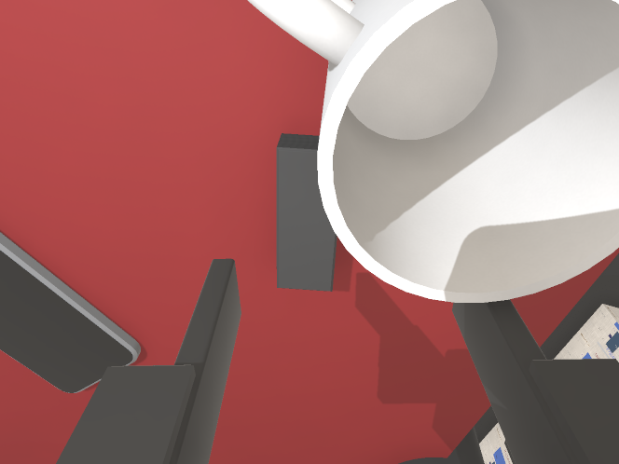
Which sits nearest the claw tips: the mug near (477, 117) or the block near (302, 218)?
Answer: The block.
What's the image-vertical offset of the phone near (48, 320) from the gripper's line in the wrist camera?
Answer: Down 92 mm.
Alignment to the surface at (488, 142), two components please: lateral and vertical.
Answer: Right 52 mm; up 27 mm.
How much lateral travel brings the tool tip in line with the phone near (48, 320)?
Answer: Left 161 mm.
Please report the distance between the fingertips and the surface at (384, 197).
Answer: 29 mm.
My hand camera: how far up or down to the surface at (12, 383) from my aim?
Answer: Down 158 mm.
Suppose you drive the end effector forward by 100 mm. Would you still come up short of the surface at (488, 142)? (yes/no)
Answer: No.
